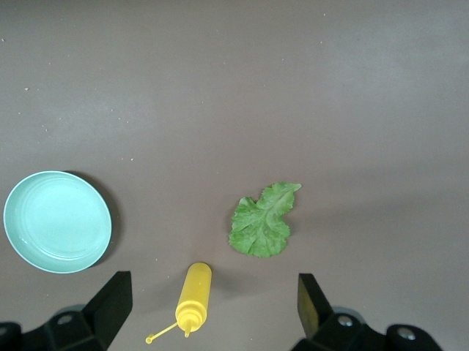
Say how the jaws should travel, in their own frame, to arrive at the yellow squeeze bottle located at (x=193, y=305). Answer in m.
Shift 0.052 metres to the left, 0.163 metres down and 0.243 metres forward.
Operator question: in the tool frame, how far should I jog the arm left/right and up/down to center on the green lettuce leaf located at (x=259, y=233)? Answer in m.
In the gripper's frame, pointing the fingers straight at the green lettuce leaf located at (x=259, y=233) calls for a shift of 0.059 metres to the right and 0.092 metres down.
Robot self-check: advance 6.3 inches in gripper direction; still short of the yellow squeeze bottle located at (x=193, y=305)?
yes
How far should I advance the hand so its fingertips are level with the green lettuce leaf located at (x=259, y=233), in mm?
368 millimetres forward.
